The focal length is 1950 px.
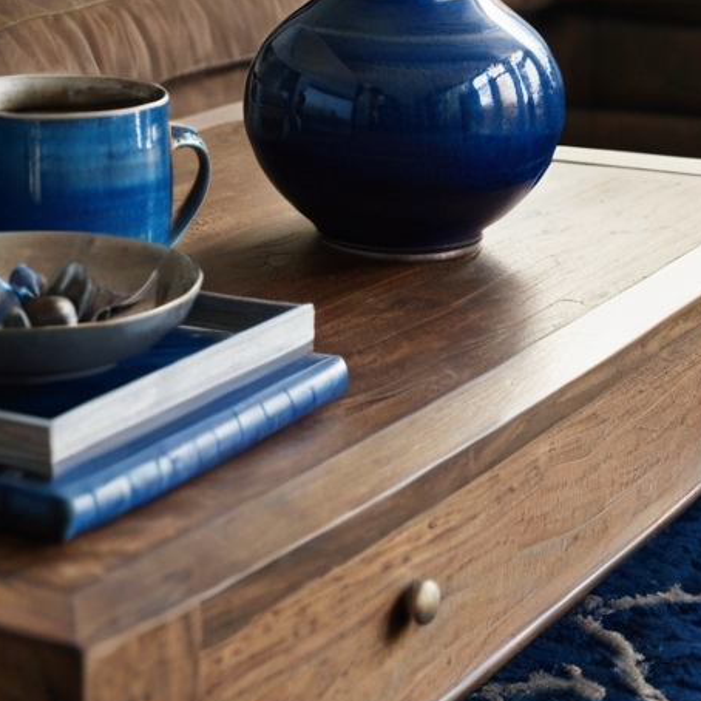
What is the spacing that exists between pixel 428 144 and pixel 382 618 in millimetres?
443

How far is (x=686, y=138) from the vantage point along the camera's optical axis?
304 centimetres

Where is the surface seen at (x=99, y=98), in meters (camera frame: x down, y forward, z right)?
(-0.17, 1.32, -0.17)

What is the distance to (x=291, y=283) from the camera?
143cm

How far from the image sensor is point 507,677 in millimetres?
1617

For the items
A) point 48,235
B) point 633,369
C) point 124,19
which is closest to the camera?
point 48,235

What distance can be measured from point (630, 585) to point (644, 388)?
42cm

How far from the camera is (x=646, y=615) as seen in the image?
175 centimetres

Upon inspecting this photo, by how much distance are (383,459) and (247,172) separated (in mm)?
721

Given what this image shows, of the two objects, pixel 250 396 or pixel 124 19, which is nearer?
pixel 250 396

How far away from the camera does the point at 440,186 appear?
4.78 feet

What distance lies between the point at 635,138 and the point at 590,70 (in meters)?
0.16

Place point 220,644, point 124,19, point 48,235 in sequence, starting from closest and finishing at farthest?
point 220,644 < point 48,235 < point 124,19

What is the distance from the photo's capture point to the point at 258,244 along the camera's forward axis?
1.53 meters

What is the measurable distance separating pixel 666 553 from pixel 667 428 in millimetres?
413

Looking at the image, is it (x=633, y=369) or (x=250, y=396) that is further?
(x=633, y=369)

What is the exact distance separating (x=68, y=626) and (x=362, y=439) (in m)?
0.29

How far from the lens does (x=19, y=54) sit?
86.8 inches

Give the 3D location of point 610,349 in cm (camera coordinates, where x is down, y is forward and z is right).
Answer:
(0, 132, 17)

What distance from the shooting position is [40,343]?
1.02 meters

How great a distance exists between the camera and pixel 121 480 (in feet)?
3.19

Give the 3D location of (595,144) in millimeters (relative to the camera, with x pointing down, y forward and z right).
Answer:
(-329, 3117, 391)

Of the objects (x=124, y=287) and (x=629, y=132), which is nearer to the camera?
(x=124, y=287)
